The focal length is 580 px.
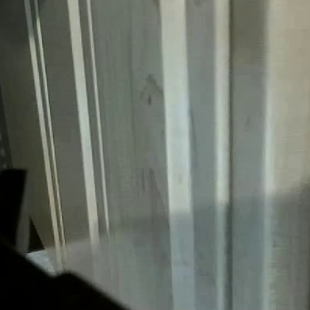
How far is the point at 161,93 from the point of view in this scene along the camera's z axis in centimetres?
24.0

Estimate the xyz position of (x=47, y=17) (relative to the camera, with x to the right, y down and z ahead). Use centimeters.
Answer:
(-7.8, -10.1, 41.7)

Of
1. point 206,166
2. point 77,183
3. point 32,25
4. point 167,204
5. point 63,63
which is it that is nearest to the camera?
point 206,166

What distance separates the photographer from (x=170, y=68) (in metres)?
0.228

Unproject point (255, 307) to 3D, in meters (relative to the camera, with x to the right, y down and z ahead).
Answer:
(0.033, 0.051, 0.204)

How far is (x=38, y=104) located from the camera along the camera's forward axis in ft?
1.707

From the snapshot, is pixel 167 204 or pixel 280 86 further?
pixel 167 204

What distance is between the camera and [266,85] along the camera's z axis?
16.9 centimetres

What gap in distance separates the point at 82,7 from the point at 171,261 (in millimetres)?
152

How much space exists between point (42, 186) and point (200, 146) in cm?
40.4

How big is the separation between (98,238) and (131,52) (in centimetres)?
17.5

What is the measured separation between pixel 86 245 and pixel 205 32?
285 millimetres

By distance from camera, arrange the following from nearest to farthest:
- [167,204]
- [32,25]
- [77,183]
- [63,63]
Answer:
1. [167,204]
2. [63,63]
3. [77,183]
4. [32,25]

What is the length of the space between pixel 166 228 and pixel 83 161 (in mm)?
148

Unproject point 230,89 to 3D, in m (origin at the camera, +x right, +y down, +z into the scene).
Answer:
(0.024, -0.021, 0.192)

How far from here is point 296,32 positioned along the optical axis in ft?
0.539

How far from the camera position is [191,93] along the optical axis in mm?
215

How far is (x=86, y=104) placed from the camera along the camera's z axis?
36.4 centimetres

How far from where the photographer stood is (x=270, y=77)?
168 millimetres

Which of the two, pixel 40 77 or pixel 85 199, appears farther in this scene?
pixel 40 77

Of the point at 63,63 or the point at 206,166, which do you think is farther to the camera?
the point at 63,63

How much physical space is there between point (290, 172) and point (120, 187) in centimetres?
16.1

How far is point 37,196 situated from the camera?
2.122ft
